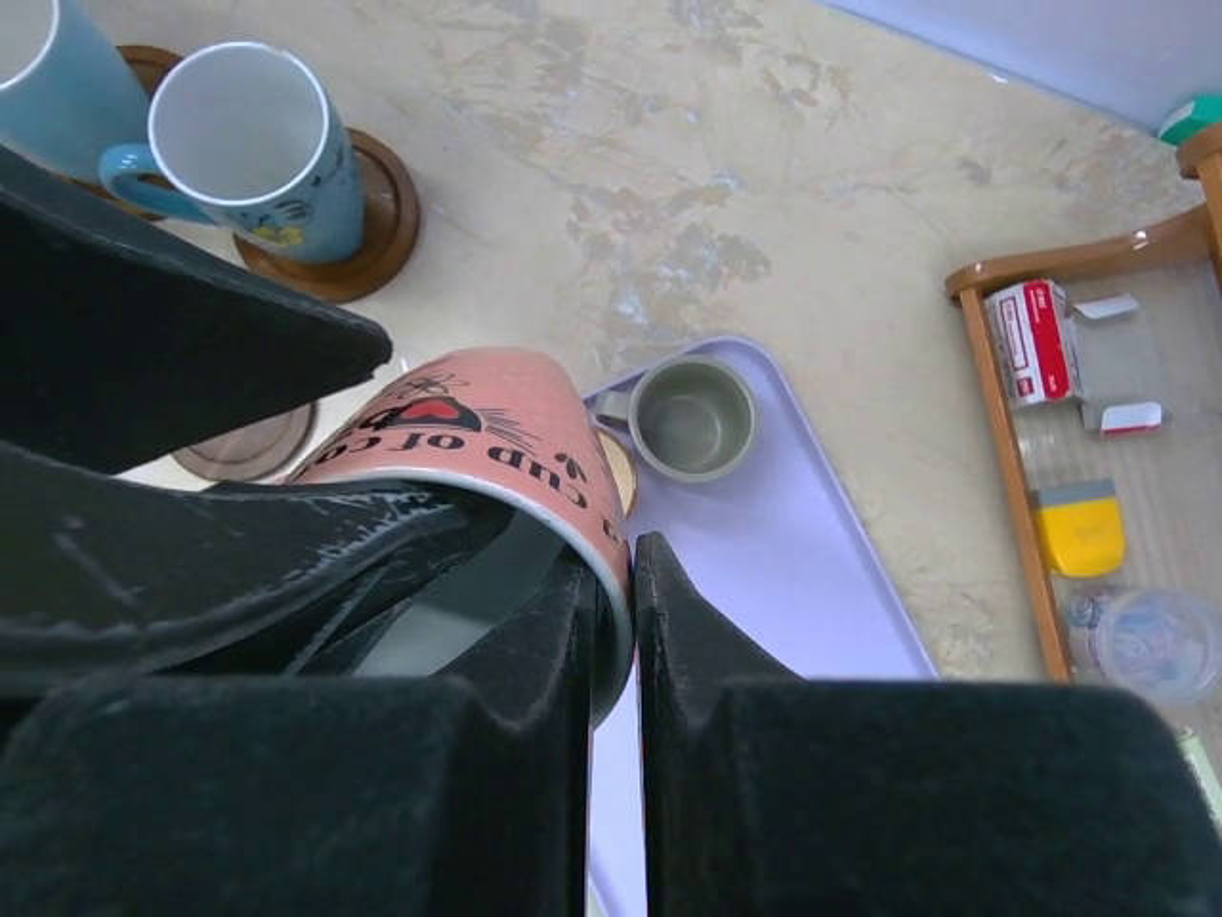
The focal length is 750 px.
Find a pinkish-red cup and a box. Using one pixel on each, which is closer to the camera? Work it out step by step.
Pinkish-red cup: at (489, 421), depth ~ 12.9 cm
Box: at (1033, 329), depth ~ 41.7 cm
Depths: 12.9 < 41.7
Answer: pinkish-red cup
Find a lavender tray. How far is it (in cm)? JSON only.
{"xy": [770, 539], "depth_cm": 43.4}
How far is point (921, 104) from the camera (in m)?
0.477
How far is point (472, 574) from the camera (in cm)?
16.9
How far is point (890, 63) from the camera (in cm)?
48.0
